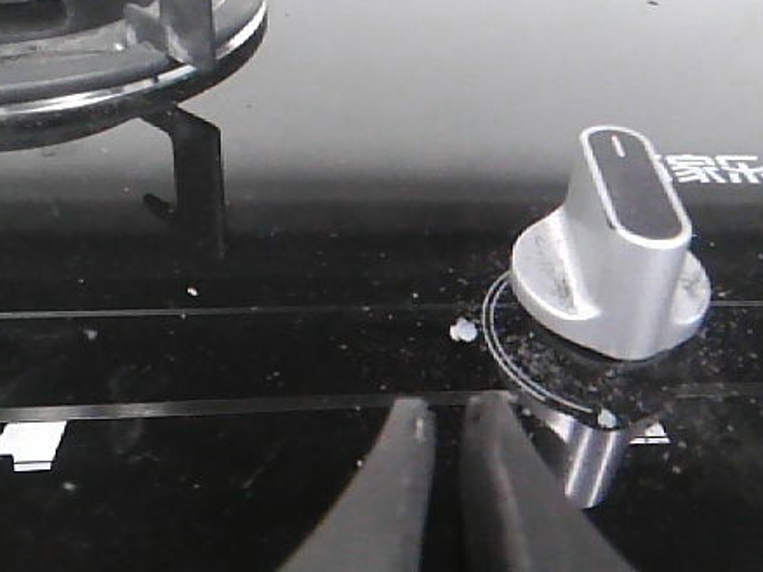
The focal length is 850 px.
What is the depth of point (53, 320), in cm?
18.1
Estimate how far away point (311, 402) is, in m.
0.17
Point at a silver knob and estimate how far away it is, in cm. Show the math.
Position in the image: (609, 273)
Endpoints: (573, 339), (670, 180)
Size in pixels = sqrt((670 - 573)**2 + (339 - 180)**2) = 186 px
True size ~ 3.7 cm
Distance from the camera = focal length * true size / size in pixels = 850 * 3.7 / 186 = 16.9 cm
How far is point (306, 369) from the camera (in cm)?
17.5
